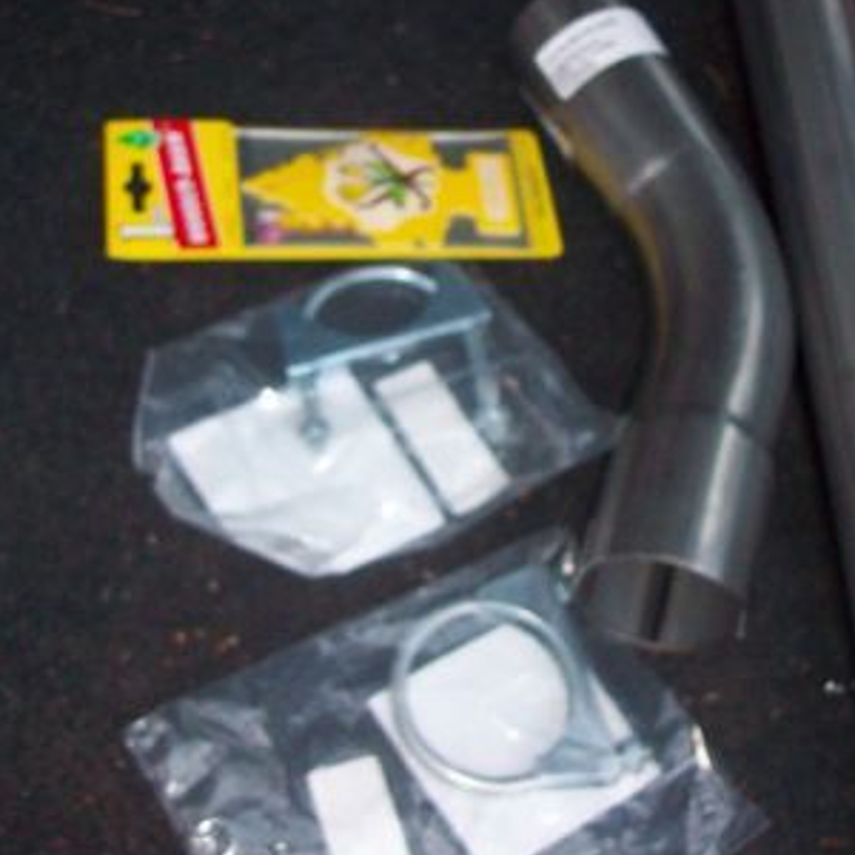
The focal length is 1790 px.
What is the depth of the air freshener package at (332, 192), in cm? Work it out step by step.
Edge pixels: (102, 189), (552, 189)
True size ≈ 19.4 cm
Size in the image = 552 - 102 = 450 px
Depth = focal length · true size / size in the image = 1790 · 19.4 / 450 = 77.2 cm
